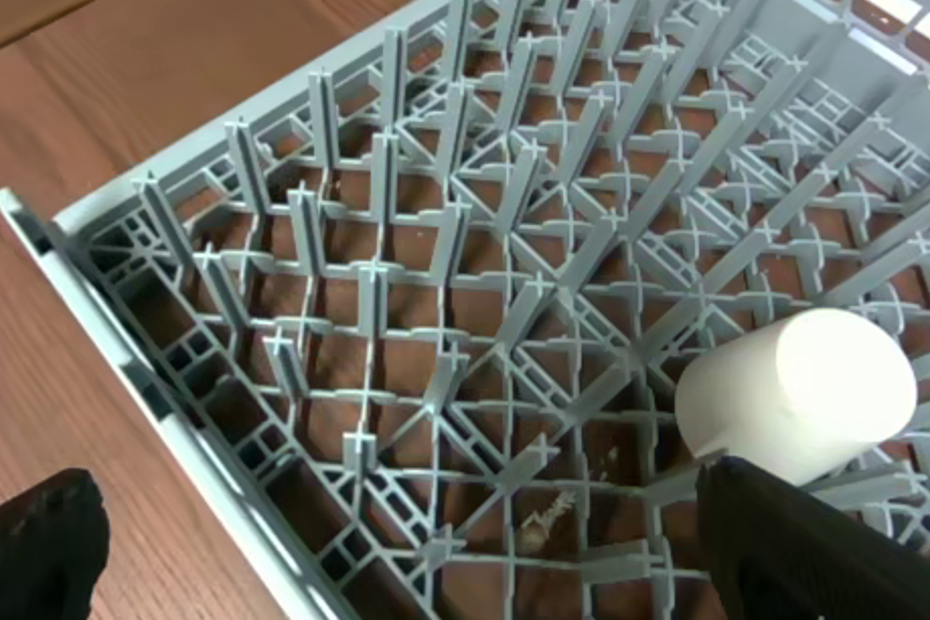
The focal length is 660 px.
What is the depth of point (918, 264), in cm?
41.0
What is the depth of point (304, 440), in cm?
34.7
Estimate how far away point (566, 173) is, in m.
0.413
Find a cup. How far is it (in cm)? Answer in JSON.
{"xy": [795, 396], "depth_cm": 26.6}
